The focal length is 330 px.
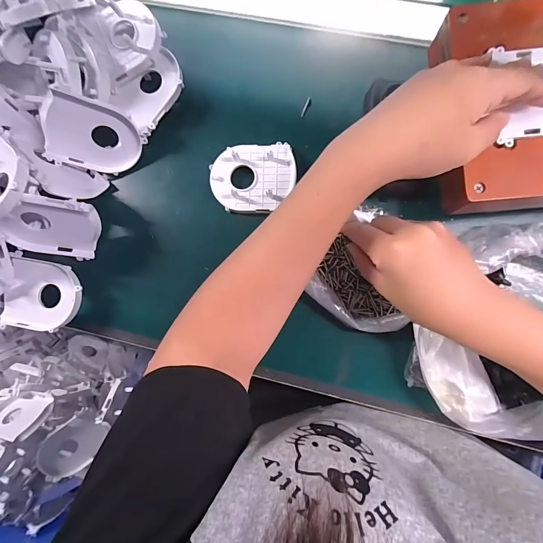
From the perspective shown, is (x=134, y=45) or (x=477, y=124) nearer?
(x=477, y=124)

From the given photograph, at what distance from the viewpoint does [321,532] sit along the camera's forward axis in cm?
18.0

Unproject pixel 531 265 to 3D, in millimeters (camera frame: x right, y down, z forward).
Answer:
(238, -5, 303)

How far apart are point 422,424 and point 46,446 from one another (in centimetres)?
44.1

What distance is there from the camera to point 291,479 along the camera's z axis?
20.3 centimetres

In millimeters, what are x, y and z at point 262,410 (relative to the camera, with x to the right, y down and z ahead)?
(-13, 198, 471)

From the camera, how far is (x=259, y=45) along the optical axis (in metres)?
0.335

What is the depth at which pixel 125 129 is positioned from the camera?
0.312 m

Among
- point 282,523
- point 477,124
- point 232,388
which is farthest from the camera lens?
point 232,388

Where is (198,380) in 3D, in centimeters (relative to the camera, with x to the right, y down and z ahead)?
(-5.2, 7.8, 23.7)

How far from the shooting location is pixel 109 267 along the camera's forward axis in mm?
337

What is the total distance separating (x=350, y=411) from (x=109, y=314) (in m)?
0.266

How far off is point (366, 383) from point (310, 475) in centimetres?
12.3

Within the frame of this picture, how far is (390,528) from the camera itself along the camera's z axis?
196 millimetres

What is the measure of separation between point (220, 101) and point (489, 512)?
1.304 ft

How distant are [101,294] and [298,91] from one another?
0.282 m

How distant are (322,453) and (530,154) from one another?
0.864 ft

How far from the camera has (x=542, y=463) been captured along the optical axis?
0.430 m

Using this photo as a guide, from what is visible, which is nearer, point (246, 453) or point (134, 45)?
point (246, 453)

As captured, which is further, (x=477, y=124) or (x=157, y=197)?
(x=157, y=197)

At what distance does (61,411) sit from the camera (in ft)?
1.553

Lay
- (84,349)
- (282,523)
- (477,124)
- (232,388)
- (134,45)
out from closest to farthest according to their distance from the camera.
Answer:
(282,523) < (477,124) < (232,388) < (134,45) < (84,349)

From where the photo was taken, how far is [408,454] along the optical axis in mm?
268
